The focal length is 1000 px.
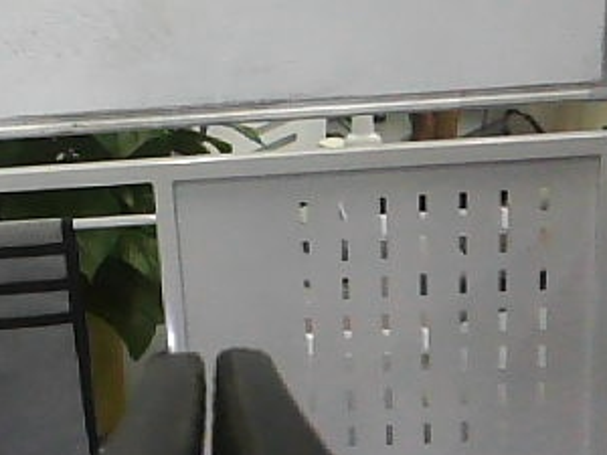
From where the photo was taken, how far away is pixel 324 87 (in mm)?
944

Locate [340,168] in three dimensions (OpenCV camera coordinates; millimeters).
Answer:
(35, -56, 971)

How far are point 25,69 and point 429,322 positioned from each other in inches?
18.65

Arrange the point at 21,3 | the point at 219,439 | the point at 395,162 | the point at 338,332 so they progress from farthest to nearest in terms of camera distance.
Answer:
the point at 338,332
the point at 395,162
the point at 21,3
the point at 219,439

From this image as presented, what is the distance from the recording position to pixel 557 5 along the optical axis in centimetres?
92.8

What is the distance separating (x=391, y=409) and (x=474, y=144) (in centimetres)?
29.6

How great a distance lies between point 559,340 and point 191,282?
376 millimetres

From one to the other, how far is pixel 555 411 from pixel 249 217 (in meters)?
0.380

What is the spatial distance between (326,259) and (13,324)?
32.2 centimetres

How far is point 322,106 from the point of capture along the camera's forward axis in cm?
94.9

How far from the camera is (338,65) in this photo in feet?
3.077

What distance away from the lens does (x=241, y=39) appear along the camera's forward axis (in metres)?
0.924

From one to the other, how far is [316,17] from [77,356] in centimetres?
41.6

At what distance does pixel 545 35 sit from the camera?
36.89 inches

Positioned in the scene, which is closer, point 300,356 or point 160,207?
point 160,207

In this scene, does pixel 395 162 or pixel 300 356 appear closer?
pixel 395 162

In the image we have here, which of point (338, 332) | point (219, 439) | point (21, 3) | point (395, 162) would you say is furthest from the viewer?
point (338, 332)

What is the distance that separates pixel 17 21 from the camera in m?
0.905

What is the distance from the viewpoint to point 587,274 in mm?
1025

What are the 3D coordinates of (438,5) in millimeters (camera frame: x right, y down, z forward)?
(122, -204, 923)

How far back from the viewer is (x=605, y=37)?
3.084 feet

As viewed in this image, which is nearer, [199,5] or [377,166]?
[199,5]

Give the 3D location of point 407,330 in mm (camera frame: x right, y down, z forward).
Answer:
(104, 105, 1040)
